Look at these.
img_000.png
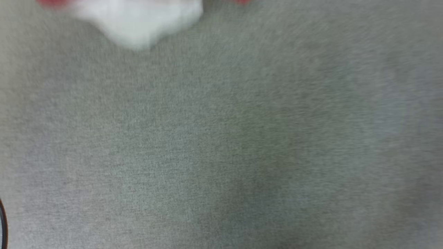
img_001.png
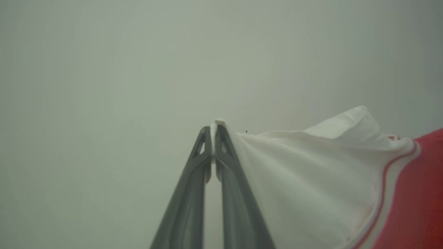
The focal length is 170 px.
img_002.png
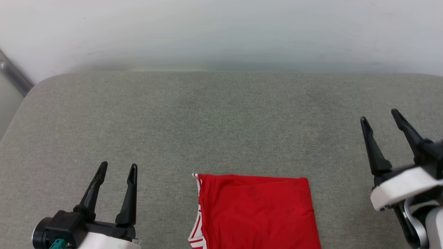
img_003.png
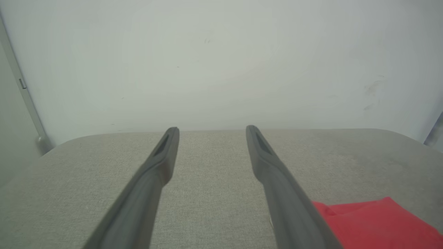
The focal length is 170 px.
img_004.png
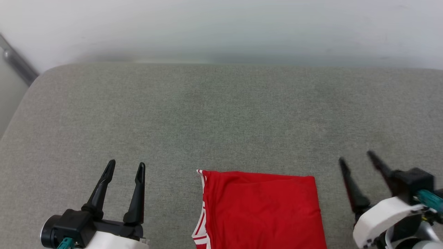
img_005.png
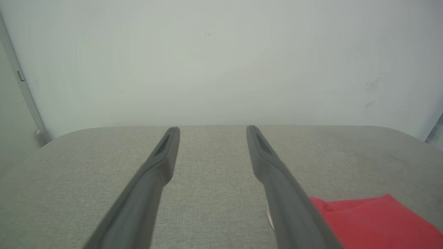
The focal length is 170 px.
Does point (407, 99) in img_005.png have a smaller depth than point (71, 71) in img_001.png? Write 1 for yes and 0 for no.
0
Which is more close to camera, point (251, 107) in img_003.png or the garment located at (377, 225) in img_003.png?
the garment located at (377, 225) in img_003.png
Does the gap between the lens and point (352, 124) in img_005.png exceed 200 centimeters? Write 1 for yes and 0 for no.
0
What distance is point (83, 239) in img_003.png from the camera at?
20.6 centimeters
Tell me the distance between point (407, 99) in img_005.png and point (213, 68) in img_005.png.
93.0 centimeters
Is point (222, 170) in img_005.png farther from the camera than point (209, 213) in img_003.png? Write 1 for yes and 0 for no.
1
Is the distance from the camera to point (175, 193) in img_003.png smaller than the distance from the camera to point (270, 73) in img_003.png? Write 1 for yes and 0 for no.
1
